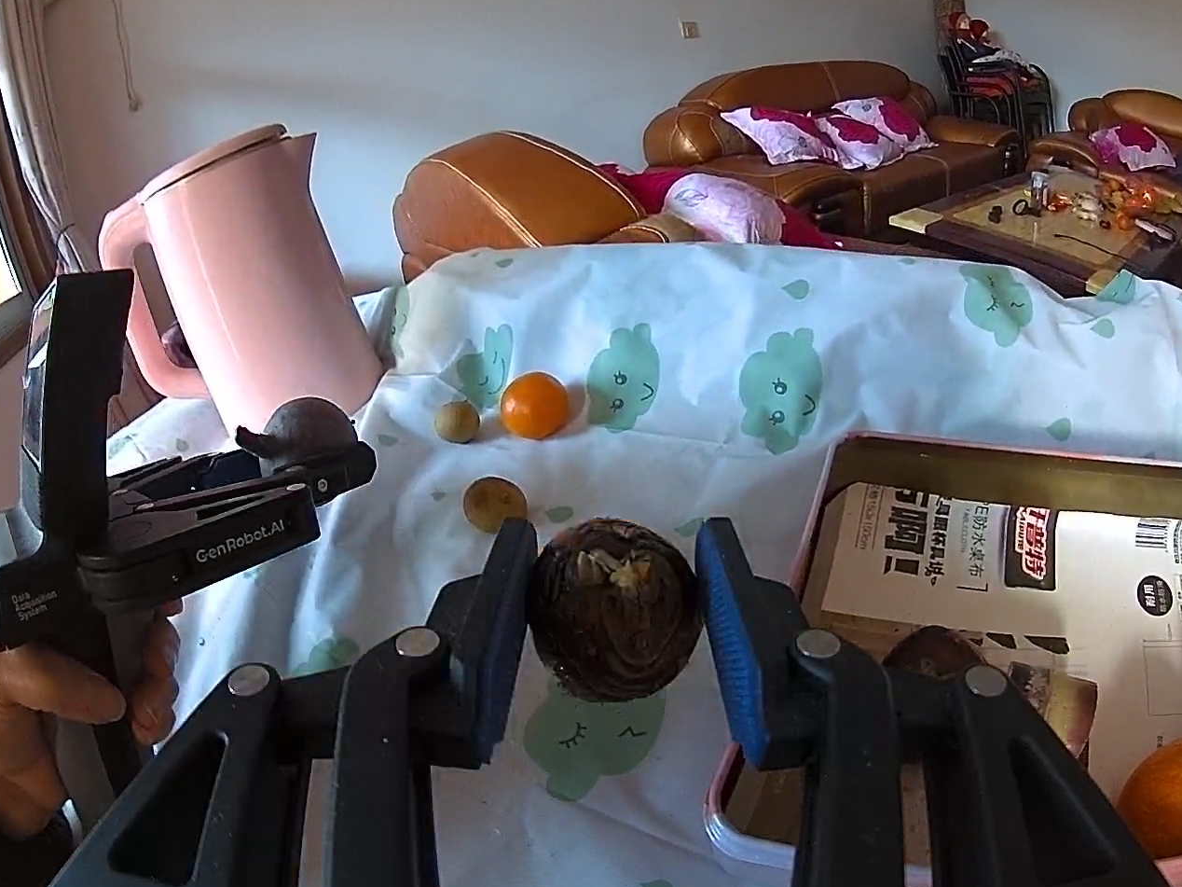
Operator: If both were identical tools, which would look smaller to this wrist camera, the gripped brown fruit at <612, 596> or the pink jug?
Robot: the pink jug
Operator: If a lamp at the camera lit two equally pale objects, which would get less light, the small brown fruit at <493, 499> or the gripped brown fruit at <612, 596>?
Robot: the small brown fruit
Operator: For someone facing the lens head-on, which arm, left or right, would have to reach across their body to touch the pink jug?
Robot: left
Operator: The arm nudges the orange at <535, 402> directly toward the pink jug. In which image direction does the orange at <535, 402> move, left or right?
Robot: left
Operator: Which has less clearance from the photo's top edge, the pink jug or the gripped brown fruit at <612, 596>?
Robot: the pink jug
